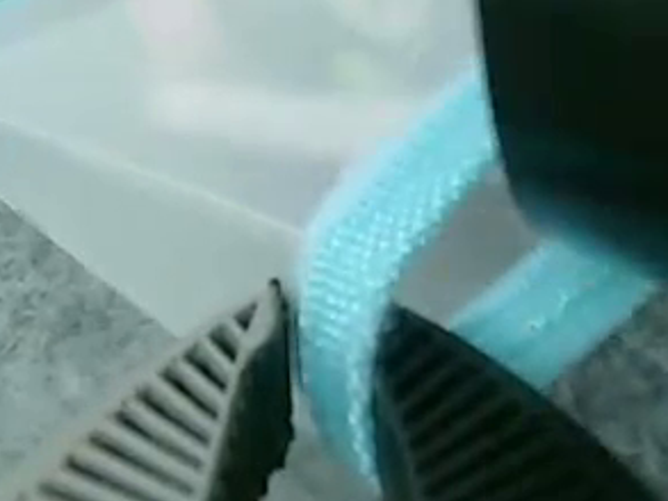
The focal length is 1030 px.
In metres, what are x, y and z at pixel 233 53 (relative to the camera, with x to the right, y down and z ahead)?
(-0.026, -0.052, 0.268)

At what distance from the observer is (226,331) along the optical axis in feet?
0.38

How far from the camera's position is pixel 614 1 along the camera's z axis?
63 mm

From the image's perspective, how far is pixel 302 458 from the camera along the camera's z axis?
20.7 cm

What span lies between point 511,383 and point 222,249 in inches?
5.07

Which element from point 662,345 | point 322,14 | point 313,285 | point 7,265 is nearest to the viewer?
point 313,285

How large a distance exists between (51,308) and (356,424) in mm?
139

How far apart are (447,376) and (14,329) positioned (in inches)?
6.04

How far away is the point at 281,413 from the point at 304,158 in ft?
0.41

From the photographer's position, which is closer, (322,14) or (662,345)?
(662,345)

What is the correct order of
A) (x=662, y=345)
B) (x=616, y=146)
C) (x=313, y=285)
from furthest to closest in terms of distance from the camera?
1. (x=662, y=345)
2. (x=313, y=285)
3. (x=616, y=146)

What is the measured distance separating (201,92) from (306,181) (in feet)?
0.15

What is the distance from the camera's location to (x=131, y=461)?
9.7cm

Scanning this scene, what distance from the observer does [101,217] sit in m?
0.25

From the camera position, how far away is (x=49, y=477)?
9.5 centimetres

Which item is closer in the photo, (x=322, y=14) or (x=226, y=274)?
(x=226, y=274)

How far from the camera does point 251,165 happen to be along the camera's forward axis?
23.8 centimetres

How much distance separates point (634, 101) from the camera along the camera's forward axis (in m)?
0.07

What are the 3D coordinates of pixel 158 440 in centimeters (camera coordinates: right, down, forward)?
(-1.6, 1.7, 9.9)

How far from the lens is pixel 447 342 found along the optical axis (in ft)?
0.38

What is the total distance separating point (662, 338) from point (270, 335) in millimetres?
120

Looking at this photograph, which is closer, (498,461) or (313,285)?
(498,461)

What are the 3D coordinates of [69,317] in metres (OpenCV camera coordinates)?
(-0.059, 0.015, 0.238)
